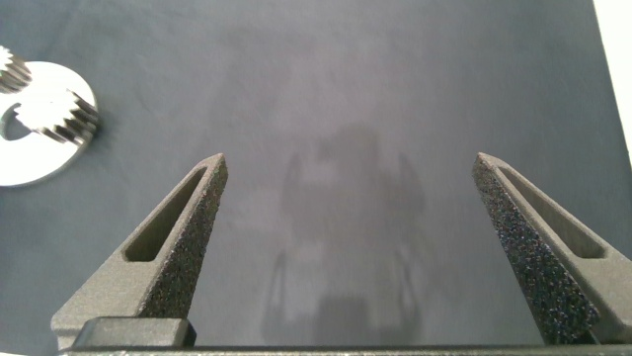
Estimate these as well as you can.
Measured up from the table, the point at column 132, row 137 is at 0.0 cm.
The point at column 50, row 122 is 3.5 cm above the table.
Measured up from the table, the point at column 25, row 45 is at 0.0 cm.
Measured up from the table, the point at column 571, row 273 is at 21.2 cm.
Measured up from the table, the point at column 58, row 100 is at 3.3 cm.
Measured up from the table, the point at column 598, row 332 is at 21.6 cm.
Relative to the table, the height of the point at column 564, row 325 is 20.5 cm.
